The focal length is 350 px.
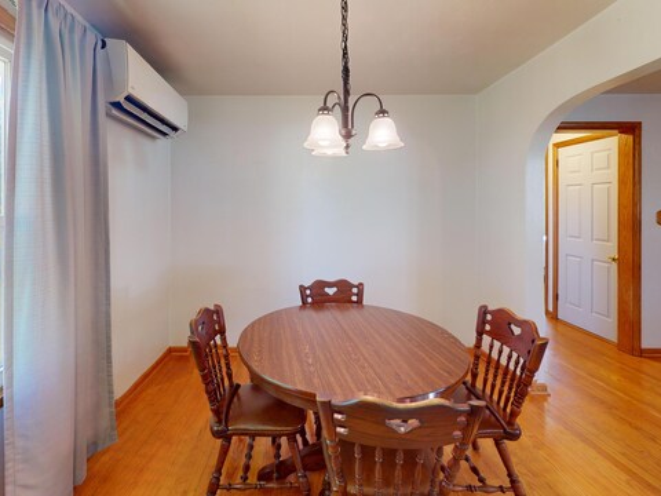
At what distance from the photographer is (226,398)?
5.13ft

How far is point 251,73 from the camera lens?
2.67 m

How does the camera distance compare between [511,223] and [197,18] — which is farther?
[511,223]

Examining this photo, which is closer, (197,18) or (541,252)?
(197,18)

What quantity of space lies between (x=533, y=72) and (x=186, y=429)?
333cm

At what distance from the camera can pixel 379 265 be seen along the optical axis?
3.36m

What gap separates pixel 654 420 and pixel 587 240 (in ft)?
7.27

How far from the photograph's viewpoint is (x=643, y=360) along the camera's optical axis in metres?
3.37

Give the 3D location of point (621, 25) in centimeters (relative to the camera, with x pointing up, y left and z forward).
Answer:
(115, -148, 197)

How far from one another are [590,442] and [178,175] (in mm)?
3493

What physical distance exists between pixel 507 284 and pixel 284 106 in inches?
95.6

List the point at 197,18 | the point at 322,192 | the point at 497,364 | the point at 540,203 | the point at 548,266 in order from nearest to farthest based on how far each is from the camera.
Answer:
the point at 497,364, the point at 197,18, the point at 540,203, the point at 322,192, the point at 548,266

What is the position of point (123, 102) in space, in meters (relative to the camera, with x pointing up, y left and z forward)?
(0.84, 1.21, 1.94)

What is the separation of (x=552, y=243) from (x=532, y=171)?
2346 mm

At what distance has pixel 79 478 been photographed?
5.05 ft

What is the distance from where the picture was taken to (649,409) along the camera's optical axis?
2509 millimetres

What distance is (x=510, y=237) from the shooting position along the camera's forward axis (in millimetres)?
2951

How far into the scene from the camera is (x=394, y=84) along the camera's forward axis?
303 cm

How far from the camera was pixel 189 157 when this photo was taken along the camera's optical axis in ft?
10.3

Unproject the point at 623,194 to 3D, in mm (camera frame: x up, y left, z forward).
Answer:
(490, -2670, 3538)

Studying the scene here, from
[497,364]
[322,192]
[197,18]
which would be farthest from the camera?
[322,192]

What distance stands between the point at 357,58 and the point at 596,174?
2993 millimetres

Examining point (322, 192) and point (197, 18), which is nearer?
point (197, 18)
